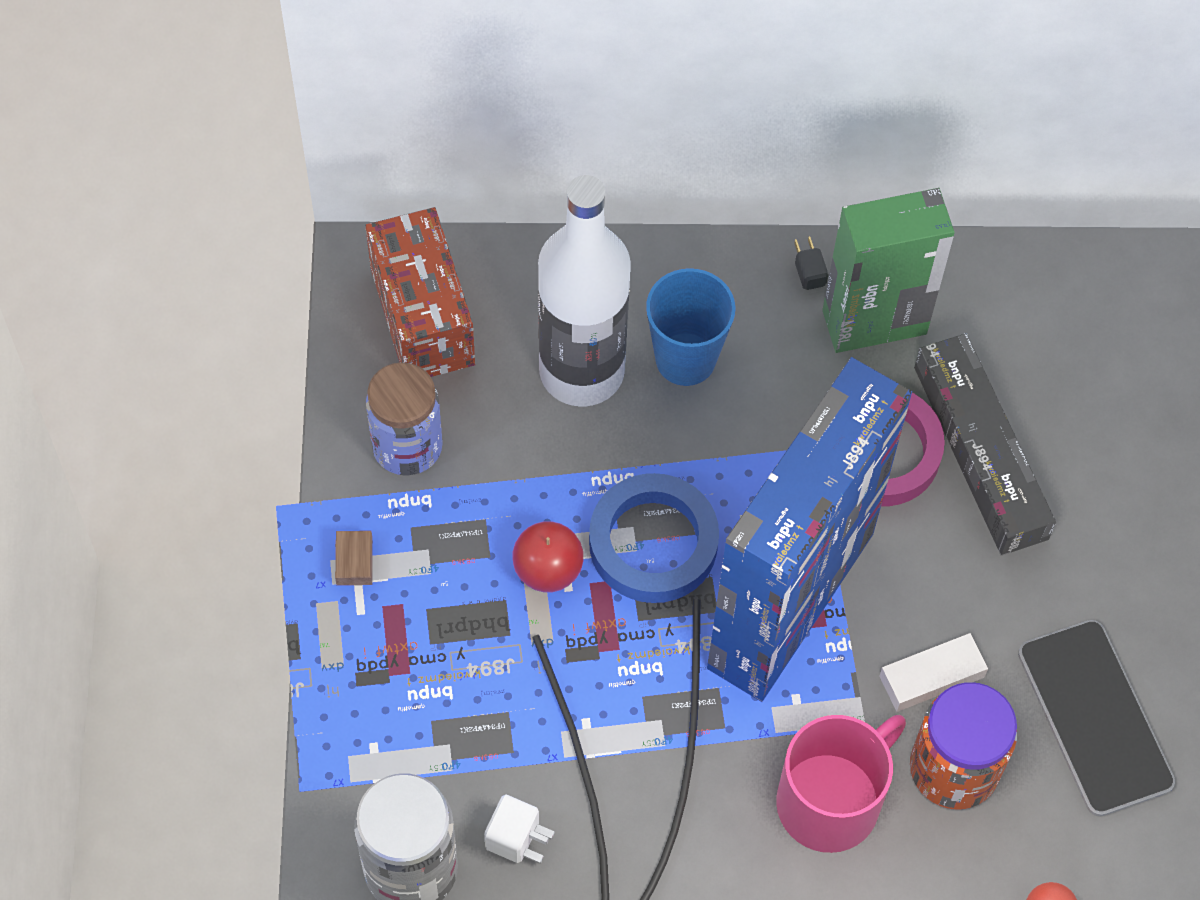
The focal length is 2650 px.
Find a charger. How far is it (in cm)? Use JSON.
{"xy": [515, 830], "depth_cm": 211.6}
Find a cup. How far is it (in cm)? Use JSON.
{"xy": [689, 324], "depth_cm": 234.5}
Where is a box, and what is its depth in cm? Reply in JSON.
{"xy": [887, 269], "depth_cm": 223.3}
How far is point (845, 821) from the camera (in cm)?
208.2
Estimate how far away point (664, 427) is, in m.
2.321
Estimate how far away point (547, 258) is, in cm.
215.9
